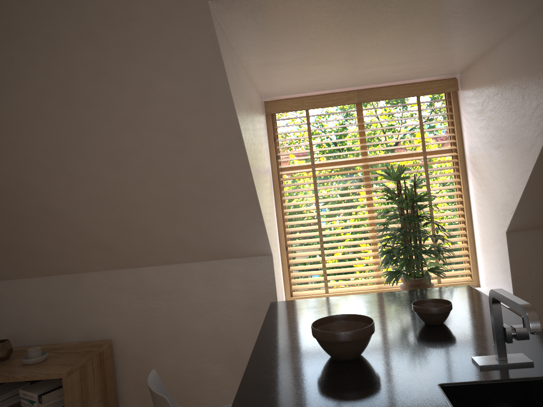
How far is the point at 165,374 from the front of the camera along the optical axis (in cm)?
307

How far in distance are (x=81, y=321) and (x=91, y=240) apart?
26.3 inches

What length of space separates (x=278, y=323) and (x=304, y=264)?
1686 millimetres

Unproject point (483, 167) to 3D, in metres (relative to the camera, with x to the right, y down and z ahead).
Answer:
(1.42, -0.11, 3.16)

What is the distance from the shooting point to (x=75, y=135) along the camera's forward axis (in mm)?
2191

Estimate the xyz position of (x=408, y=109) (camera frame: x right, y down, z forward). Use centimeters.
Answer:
(106, -57, 362)

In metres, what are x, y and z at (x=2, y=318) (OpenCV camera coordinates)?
(-1.82, 0.91, 3.18)

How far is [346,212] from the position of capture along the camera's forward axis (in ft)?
11.6

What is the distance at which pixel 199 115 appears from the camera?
2119 millimetres

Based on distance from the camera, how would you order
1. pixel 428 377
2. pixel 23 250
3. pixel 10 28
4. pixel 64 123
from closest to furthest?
pixel 428 377
pixel 10 28
pixel 64 123
pixel 23 250

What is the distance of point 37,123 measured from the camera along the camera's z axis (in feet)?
6.98

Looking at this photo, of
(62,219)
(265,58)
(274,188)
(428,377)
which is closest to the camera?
(428,377)

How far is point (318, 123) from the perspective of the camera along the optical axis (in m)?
3.68

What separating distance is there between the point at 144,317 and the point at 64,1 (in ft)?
6.82

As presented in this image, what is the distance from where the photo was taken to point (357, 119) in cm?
364

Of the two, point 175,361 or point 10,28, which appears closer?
point 10,28

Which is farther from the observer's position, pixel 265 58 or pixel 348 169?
pixel 348 169

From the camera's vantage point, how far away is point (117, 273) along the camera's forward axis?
10.2ft

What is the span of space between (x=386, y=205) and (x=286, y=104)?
107 centimetres

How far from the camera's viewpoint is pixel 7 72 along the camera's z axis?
1.92 meters

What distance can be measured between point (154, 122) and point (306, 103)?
1.64m

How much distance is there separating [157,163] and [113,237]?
29.5 inches

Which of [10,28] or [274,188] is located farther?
[274,188]
